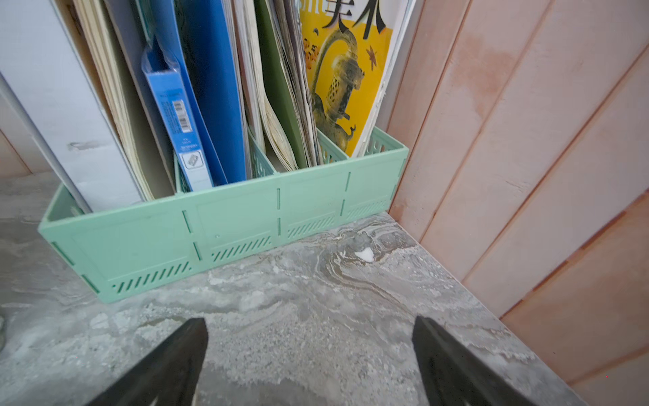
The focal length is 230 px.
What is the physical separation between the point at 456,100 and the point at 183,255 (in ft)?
1.09

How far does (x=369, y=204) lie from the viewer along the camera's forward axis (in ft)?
0.94

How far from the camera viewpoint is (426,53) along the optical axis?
28.1cm

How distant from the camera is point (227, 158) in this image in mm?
236

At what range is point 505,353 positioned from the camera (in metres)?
0.21

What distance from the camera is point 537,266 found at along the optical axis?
0.736ft

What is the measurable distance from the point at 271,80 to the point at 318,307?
0.21 m

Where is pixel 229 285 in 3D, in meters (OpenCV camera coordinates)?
(-0.084, 0.081, 0.232)

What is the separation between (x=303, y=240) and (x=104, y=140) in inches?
7.91

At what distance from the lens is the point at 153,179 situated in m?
0.21

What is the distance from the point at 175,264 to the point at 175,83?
0.482 ft

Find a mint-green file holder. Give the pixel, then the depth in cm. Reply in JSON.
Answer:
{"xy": [225, 231], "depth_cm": 21.6}

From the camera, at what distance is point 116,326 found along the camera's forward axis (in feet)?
0.64

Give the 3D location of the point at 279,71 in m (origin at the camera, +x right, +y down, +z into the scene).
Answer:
(-0.029, -0.107, 0.202)

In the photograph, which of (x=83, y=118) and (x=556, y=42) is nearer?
(x=83, y=118)

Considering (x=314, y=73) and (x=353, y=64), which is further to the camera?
(x=314, y=73)

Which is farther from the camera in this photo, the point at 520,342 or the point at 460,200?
the point at 460,200

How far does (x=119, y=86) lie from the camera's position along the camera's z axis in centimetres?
16.2
